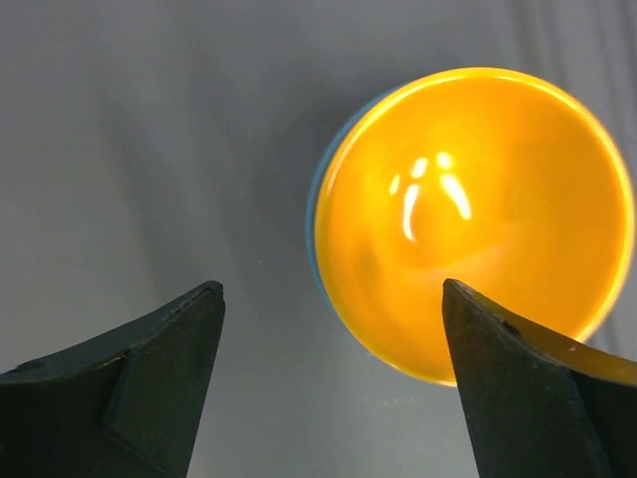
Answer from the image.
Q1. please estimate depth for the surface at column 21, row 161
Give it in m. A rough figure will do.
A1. 0.20

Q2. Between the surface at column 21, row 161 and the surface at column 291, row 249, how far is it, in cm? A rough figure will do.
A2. 13

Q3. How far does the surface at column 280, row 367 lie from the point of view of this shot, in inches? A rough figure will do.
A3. 8

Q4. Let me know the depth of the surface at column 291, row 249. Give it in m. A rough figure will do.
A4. 0.20

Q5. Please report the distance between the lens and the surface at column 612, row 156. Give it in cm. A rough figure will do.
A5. 14

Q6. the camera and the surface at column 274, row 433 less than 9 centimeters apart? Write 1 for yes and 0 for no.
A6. 0

